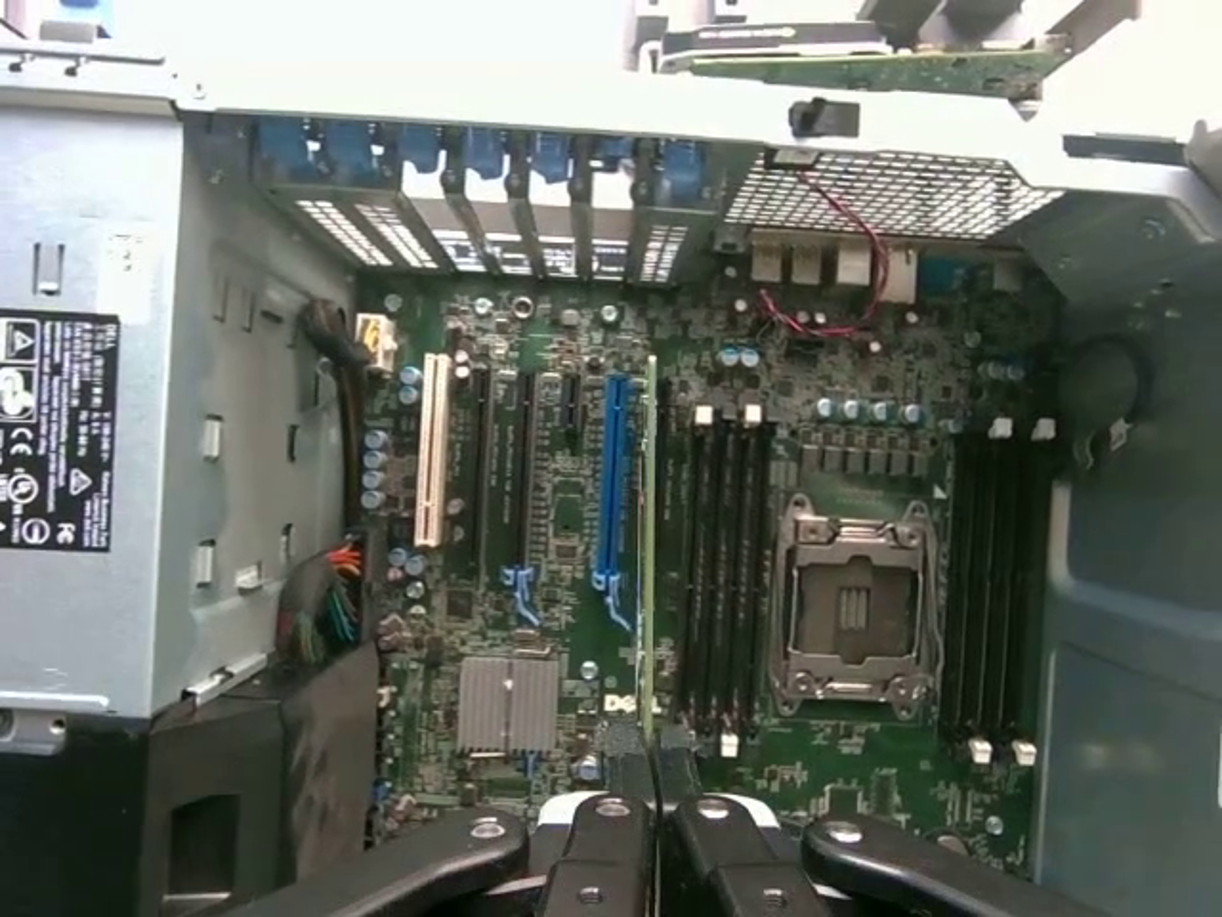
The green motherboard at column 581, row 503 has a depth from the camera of 35.1 centimetres.
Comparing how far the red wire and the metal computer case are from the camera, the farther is the red wire.
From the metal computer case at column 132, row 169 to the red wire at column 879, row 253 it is 27.3 centimetres.
